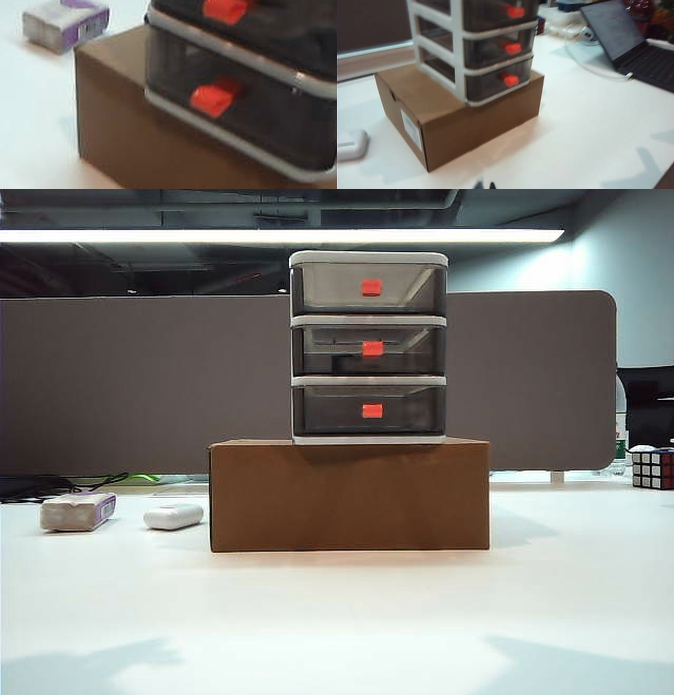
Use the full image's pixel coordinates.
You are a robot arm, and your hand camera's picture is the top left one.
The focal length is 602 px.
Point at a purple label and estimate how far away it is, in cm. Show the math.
Location: (66, 20)
Endpoints: (26, 38), (106, 7)
Span in the image = √((106 - 26)² + (38 - 7)²) = 86 px
Physical span ≈ 8.7 cm
Distance from the camera = focal length × physical span / span in the image = 602 × 8.7 / 86 = 60.9 cm
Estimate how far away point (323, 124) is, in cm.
29.3
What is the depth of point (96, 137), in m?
0.431
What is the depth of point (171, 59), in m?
0.342
